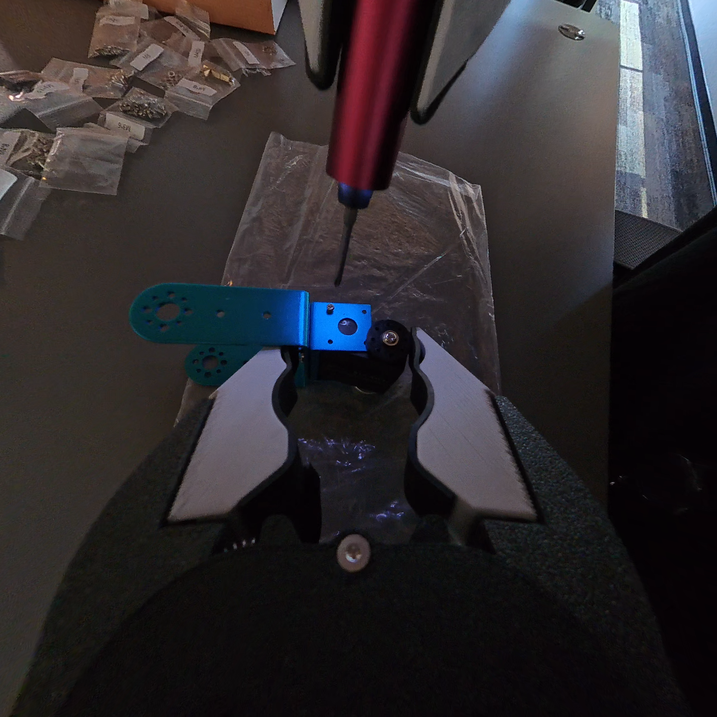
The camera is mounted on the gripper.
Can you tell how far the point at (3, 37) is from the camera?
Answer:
23.8 centimeters
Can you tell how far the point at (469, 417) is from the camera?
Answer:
8.4 centimeters
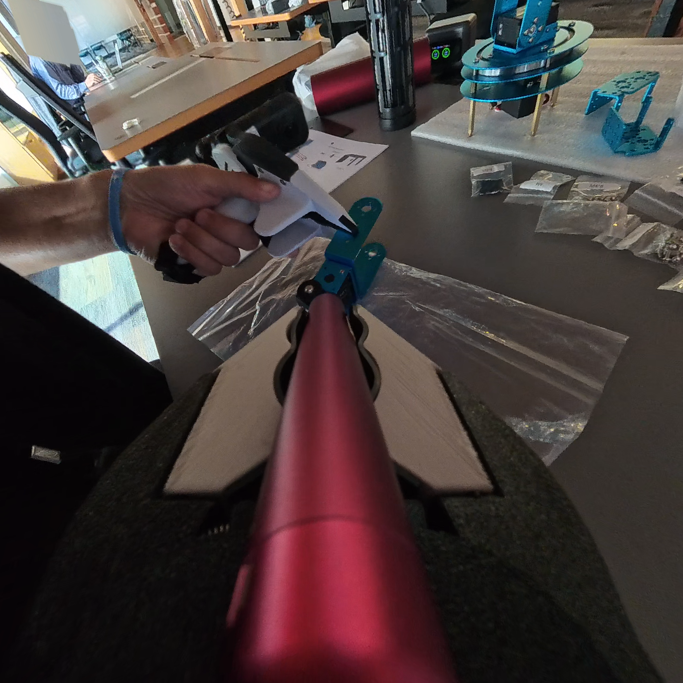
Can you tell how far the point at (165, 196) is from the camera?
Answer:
23.9 centimeters
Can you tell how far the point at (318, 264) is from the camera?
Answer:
32.9 centimeters
